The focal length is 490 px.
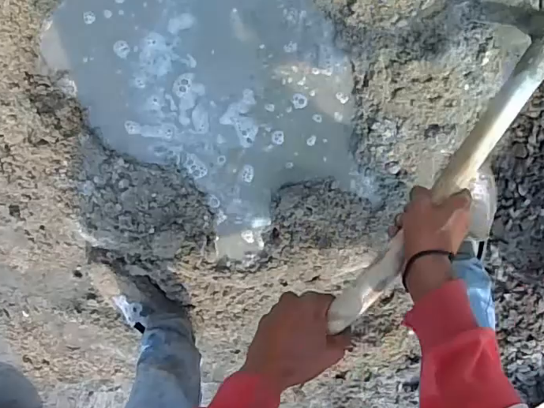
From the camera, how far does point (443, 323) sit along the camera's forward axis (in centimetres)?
41.5

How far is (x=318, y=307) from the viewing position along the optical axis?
1.619 ft

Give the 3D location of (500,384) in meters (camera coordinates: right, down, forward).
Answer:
(0.205, 0.156, 0.375)

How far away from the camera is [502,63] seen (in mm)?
696

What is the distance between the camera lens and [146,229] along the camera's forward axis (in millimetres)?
794

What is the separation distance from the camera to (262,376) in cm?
42.5

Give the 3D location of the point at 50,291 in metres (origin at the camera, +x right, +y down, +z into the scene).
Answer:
(-0.506, 0.200, 1.017)

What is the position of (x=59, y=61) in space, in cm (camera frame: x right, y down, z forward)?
(-35.6, -24.7, 74.5)

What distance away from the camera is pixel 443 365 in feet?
1.280

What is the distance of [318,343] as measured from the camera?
1.549 feet

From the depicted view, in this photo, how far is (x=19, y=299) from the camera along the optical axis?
1.038 metres

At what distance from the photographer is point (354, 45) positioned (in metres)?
0.714
